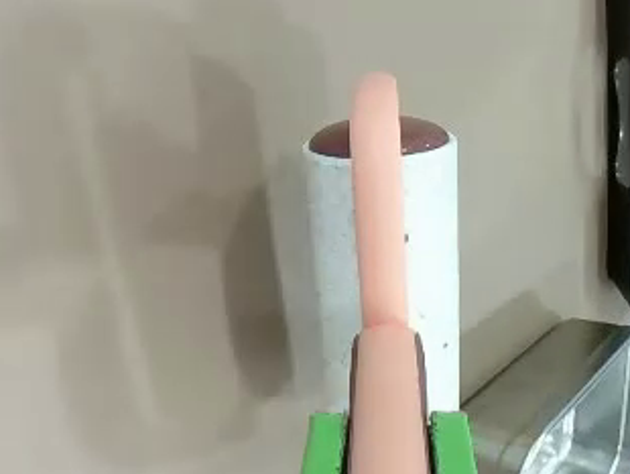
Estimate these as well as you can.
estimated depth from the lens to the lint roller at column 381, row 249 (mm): 166
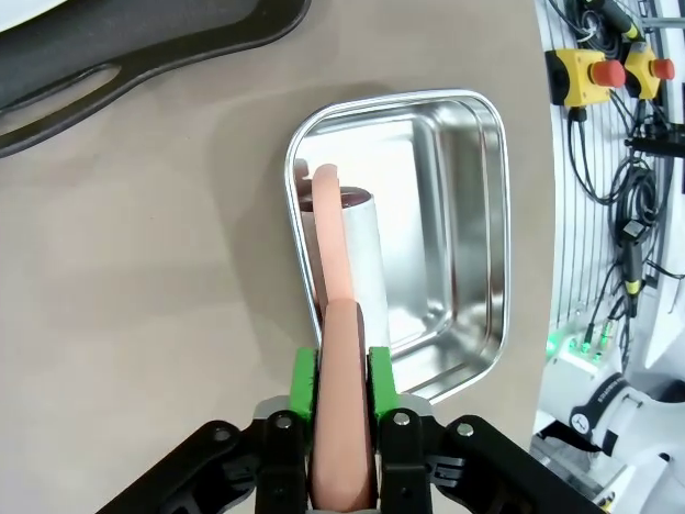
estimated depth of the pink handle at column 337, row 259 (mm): 163
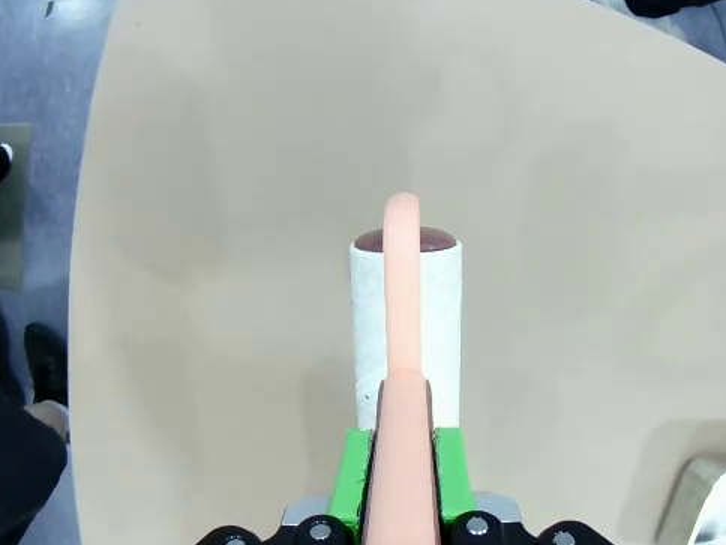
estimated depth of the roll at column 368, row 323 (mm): 187
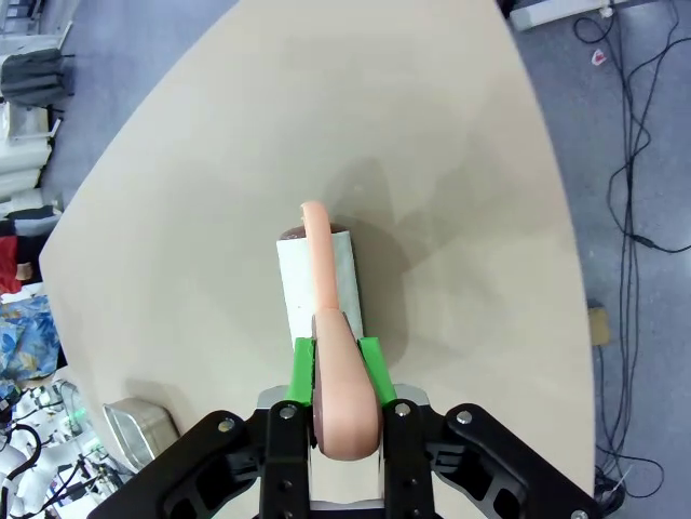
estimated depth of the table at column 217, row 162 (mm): 314
